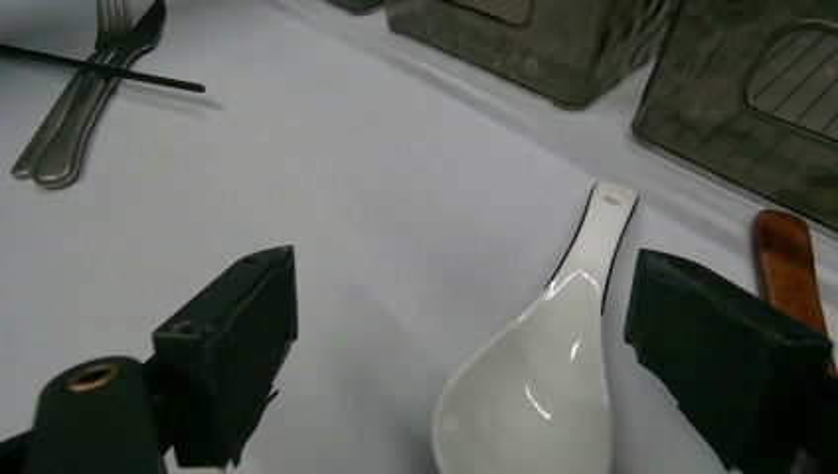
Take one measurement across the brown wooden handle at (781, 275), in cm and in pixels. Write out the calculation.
Actual span ~ 1.7 cm
Opposite edges: (760, 279), (812, 270)
Span in pixels = sqrt((812 - 760)**2 + (279 - 270)**2) = 53 px
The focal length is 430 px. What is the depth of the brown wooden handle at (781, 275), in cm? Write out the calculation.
Depth = focal length * actual span / span in pixels = 430 * 1.7 / 53 = 13.8 cm
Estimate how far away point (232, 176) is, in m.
0.198
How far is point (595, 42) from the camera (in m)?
0.187
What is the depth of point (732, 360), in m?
0.067
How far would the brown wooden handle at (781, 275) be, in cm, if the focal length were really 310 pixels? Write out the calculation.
Depth = focal length * actual span / span in pixels = 310 * 1.7 / 53 = 9.9 cm
